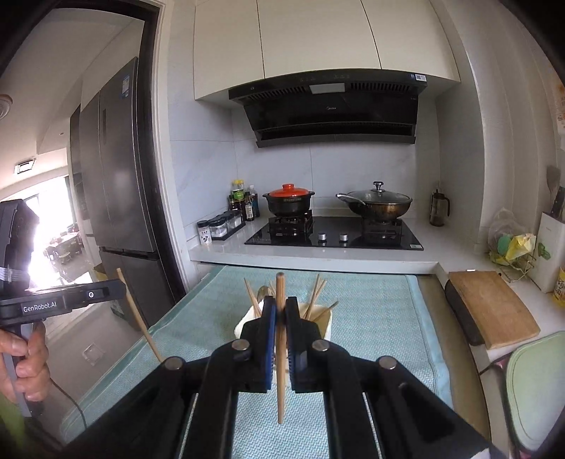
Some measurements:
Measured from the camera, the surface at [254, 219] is 132 centimeters away.
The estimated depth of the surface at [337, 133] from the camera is 100 centimeters.
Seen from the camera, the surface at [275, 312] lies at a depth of 11 centimeters.
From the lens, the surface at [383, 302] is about 57 centimeters away.
